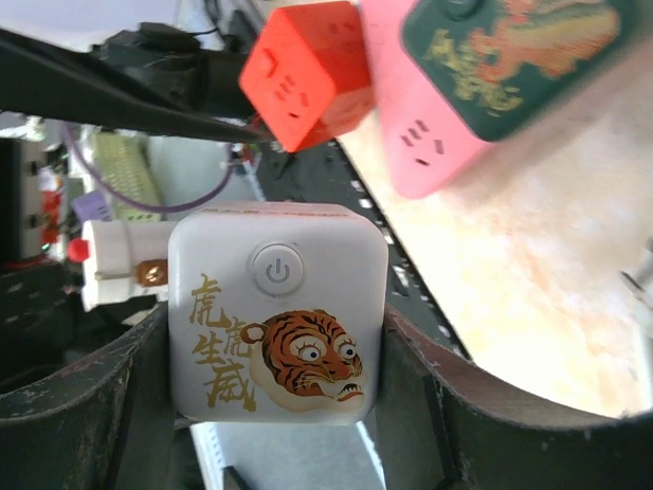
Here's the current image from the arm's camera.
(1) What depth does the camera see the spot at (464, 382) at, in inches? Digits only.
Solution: 3.4
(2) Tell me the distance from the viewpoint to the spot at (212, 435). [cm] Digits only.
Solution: 64.7
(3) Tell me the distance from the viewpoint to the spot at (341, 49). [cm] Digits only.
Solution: 24.8
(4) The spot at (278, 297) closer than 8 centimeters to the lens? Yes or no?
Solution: no
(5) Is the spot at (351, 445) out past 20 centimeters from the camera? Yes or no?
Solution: yes
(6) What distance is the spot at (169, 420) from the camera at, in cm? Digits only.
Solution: 11.2
